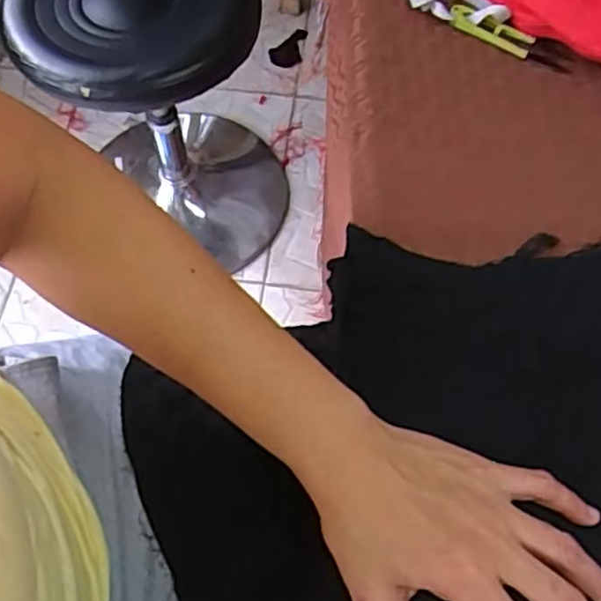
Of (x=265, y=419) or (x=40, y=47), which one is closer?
(x=265, y=419)

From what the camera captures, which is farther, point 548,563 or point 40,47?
point 40,47

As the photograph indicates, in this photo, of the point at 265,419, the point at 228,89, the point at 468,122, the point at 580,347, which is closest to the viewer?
the point at 265,419

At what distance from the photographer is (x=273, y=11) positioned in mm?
1446

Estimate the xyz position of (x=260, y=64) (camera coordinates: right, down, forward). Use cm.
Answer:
(-8.2, -48.2, 139.3)

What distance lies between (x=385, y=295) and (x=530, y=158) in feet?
0.509

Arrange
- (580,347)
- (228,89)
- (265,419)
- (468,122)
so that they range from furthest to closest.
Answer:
(228,89)
(468,122)
(580,347)
(265,419)

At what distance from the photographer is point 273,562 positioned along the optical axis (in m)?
0.522

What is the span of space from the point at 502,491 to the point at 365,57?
1.085 ft

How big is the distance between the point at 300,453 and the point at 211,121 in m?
1.106

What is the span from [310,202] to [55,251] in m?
0.941

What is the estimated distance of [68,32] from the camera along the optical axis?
33.03 inches

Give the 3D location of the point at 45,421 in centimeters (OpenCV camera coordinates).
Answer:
(-17.1, 8.1, 46.8)

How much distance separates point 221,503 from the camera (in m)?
0.515

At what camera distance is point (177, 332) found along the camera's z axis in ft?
1.133

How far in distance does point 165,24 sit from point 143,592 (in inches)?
25.71

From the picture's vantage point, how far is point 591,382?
40.9 cm

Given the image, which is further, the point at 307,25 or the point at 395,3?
the point at 307,25

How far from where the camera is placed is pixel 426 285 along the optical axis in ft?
1.413

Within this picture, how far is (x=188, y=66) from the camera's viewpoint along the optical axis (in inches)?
31.12

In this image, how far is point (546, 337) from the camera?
0.414 meters

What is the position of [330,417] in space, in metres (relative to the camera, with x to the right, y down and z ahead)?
(0.015, 0.058, 0.349)

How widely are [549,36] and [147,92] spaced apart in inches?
18.11
